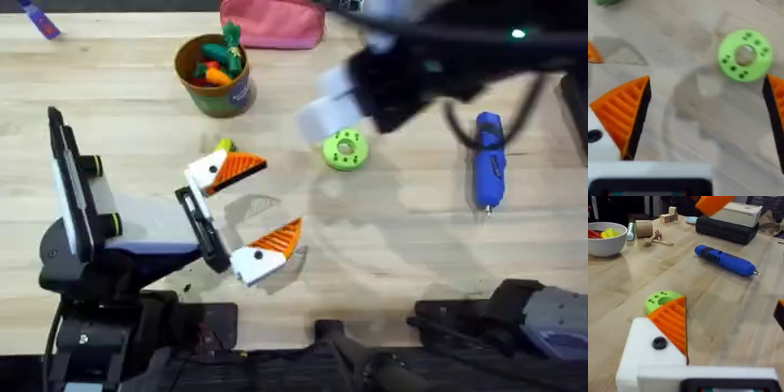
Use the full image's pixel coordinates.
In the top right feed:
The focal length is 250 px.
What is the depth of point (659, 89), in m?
0.436
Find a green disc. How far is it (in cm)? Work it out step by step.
Location: (745, 54)
Edge pixels: (717, 55), (772, 55)
Size in the image = 772 − 717 = 55 px
Real size ≈ 8.9 cm
Distance = focal length × real size ÷ size in the image = 250 × 8.9 ÷ 55 = 40.5 cm
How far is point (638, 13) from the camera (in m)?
0.434
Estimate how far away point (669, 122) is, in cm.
43.6
